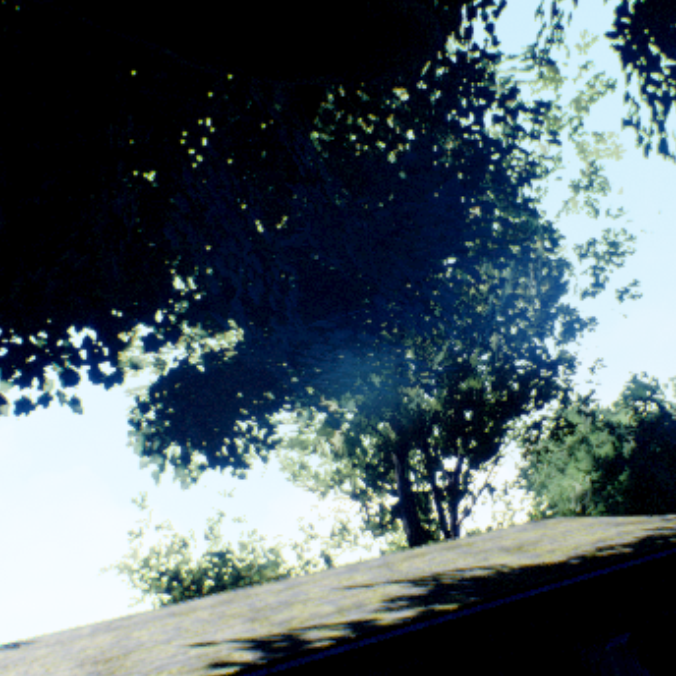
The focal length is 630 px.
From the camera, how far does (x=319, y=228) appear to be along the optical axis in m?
8.41

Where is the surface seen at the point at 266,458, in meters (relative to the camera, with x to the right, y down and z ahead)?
(-1.25, 2.21, 11.82)

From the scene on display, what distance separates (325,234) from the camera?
8.59 metres

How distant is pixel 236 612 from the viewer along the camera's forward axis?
34.8 feet

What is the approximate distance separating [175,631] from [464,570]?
4.51 metres

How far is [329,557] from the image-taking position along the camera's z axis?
2144 inches

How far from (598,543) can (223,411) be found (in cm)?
678

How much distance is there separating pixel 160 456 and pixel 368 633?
17.8ft

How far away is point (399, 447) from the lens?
23.8 meters

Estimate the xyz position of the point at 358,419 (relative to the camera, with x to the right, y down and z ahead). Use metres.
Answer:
(0.80, 2.89, 22.36)

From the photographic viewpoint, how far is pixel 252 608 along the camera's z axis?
1070cm

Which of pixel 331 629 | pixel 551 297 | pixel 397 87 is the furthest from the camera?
pixel 551 297

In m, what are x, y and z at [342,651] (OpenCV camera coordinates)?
(0.08, 3.59, 7.21)

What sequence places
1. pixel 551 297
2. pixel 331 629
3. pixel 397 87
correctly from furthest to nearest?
pixel 551 297
pixel 397 87
pixel 331 629

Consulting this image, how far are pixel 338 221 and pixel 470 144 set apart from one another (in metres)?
6.48

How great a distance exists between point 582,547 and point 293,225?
8.24 meters

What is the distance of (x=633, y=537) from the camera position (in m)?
9.92

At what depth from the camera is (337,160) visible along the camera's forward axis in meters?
12.0

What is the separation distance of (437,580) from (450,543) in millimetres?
4701

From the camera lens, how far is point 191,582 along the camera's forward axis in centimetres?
5017

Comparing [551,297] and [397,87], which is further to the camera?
[551,297]
